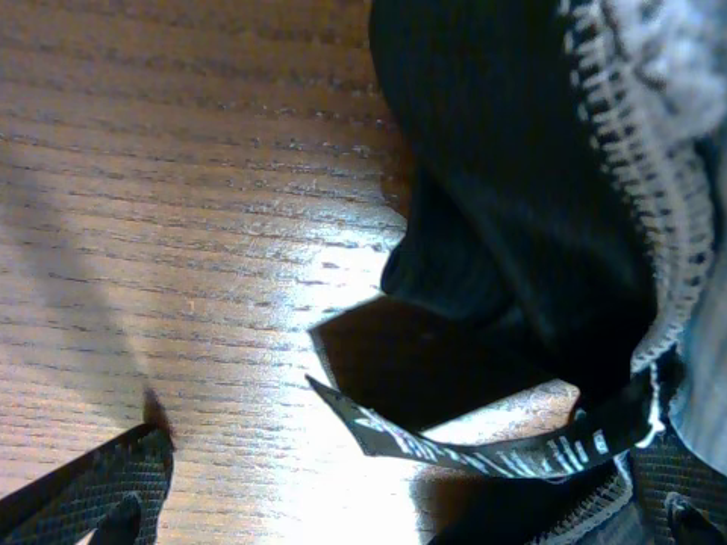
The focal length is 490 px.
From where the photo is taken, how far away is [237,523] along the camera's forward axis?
11.3 cm

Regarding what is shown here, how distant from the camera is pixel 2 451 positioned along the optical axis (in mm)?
103

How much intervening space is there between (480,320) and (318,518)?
0.216 ft

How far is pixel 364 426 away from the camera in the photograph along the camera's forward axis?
0.090 metres

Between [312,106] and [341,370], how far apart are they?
0.146ft

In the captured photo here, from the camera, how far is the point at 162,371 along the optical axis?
3.48 inches

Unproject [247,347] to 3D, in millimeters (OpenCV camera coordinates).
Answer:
(-19, 13, 84)

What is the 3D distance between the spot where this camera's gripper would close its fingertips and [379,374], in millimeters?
19

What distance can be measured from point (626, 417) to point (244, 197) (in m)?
0.065

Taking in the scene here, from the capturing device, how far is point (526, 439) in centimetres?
8.6

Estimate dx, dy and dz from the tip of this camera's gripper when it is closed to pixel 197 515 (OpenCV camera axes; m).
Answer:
(-0.044, 0.020, 0.017)

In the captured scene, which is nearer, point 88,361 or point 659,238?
point 659,238

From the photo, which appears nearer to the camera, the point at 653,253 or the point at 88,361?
the point at 653,253

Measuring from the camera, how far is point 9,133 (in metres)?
0.067

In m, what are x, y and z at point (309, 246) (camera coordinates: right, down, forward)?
(-0.008, -0.004, 0.073)

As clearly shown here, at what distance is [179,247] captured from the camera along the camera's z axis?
75mm

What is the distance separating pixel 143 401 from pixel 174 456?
16mm

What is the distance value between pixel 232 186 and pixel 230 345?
0.095 feet

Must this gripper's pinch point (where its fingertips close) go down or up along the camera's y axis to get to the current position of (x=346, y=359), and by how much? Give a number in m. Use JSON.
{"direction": "up", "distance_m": 0.019}

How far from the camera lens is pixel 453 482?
101mm

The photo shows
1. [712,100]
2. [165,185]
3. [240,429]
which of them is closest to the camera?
[712,100]

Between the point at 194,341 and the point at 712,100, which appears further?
the point at 194,341

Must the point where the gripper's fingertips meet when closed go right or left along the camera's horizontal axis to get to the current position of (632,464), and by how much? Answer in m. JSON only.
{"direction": "right", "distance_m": 0.045}

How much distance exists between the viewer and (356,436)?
93 millimetres

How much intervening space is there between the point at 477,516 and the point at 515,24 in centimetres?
9.5

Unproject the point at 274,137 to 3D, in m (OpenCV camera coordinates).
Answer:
(-0.011, -0.018, 0.065)

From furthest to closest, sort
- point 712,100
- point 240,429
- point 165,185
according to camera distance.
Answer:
1. point 240,429
2. point 165,185
3. point 712,100
